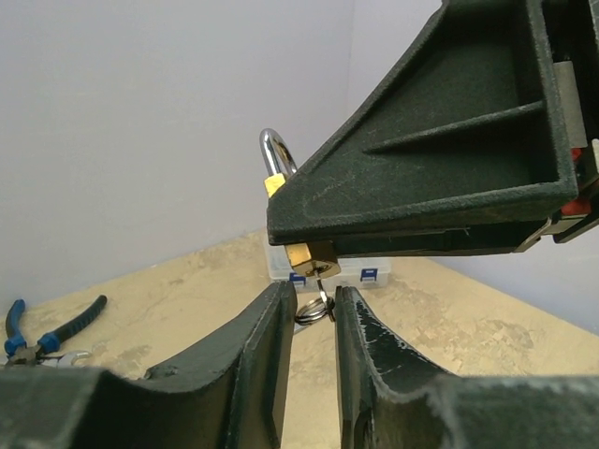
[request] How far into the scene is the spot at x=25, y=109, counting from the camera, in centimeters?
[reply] about 52.4 centimeters
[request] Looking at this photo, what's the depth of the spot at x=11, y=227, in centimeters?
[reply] about 55.8 centimeters
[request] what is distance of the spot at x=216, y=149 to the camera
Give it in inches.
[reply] about 28.5 inches
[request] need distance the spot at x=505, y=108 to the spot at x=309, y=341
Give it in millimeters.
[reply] about 486 millimeters
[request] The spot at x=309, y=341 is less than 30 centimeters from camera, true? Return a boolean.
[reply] false
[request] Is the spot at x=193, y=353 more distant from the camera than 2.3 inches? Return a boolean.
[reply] true
